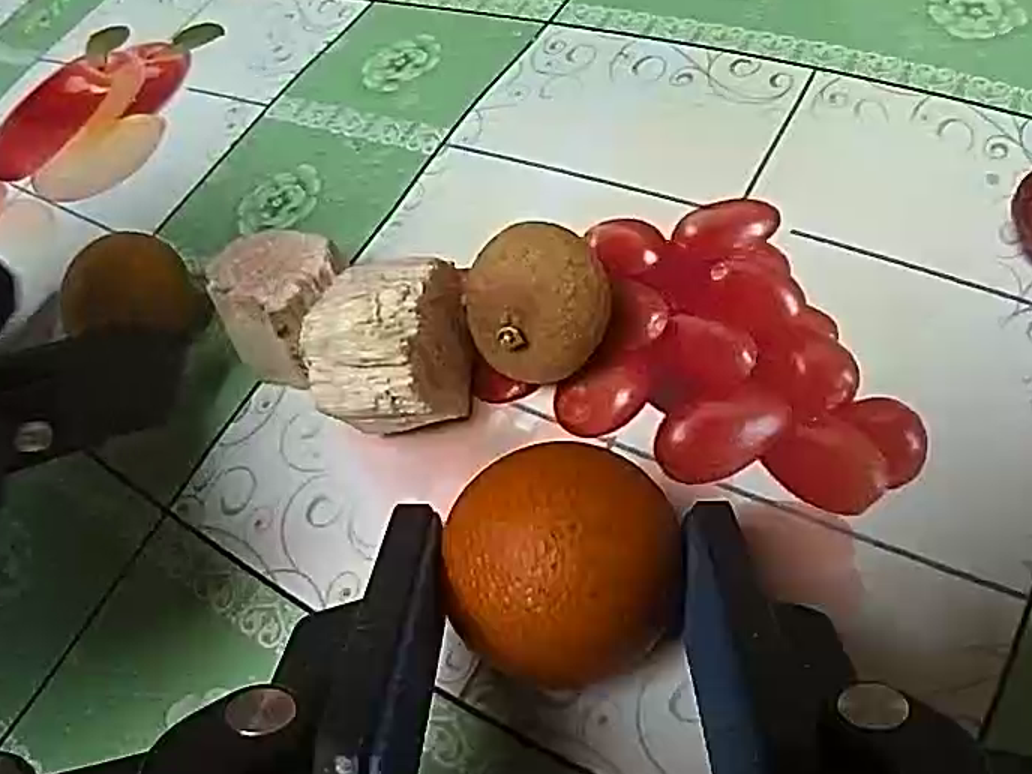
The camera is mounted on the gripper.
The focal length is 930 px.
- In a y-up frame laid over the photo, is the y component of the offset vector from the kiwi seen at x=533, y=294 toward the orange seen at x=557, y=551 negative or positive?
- negative
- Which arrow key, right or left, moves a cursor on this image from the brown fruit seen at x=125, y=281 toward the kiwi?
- right
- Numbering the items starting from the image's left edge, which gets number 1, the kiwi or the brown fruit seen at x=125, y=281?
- the brown fruit
